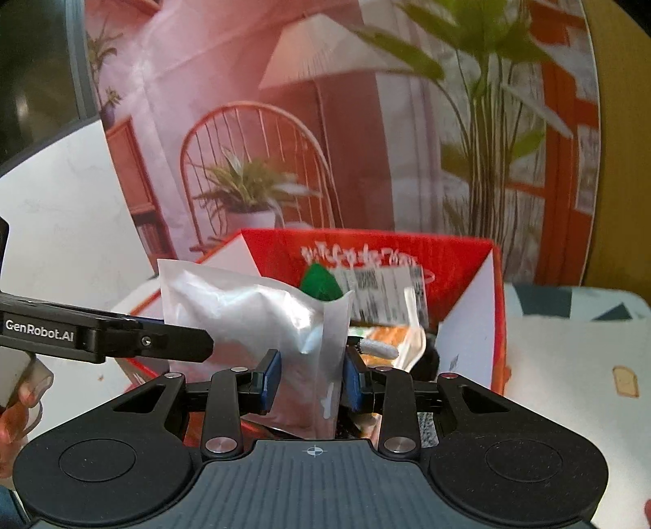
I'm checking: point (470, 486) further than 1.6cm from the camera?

Yes

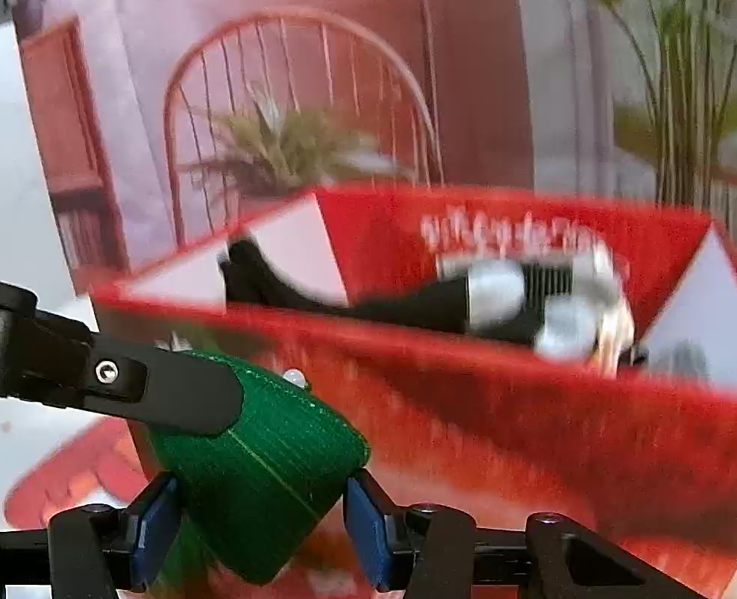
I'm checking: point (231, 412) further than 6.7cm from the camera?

Yes

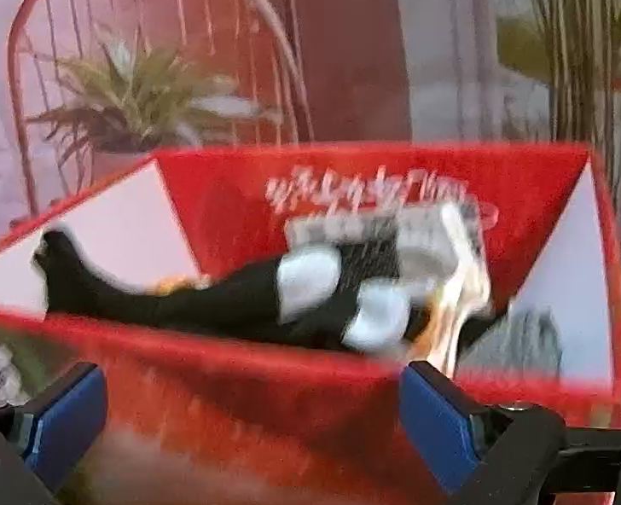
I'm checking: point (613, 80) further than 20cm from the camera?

Yes

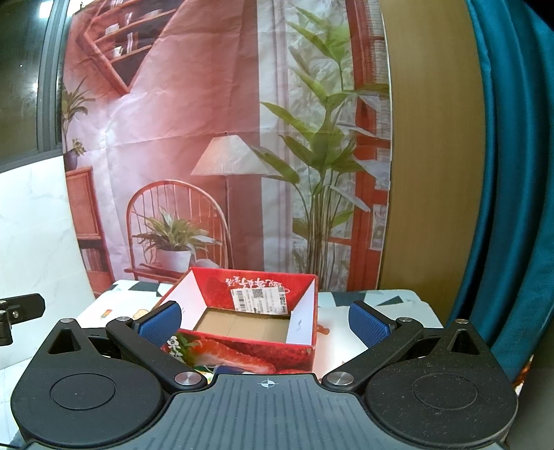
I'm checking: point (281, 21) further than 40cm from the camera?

Yes

